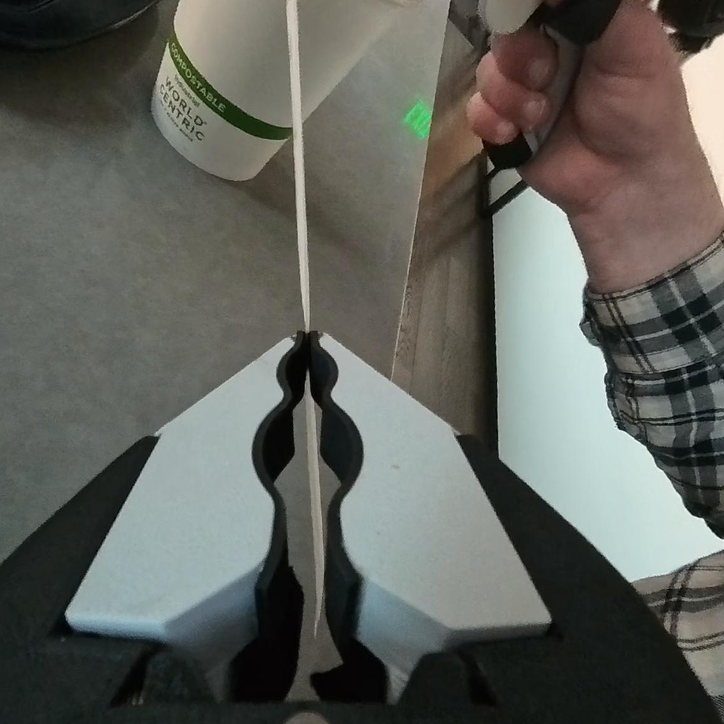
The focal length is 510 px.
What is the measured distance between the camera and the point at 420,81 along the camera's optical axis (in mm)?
527

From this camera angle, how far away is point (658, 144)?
290 millimetres

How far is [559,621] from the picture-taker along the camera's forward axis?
65 millimetres

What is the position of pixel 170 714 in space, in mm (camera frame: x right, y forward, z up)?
(-20, 47, -36)

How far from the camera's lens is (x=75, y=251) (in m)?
0.180

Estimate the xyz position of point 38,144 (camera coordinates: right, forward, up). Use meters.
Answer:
(-0.129, 0.192, 0.084)

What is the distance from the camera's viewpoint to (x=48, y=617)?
0.192ft

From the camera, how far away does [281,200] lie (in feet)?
0.920

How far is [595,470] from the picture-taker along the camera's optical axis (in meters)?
1.825

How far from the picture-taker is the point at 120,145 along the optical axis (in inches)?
8.69

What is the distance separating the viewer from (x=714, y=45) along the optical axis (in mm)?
2750
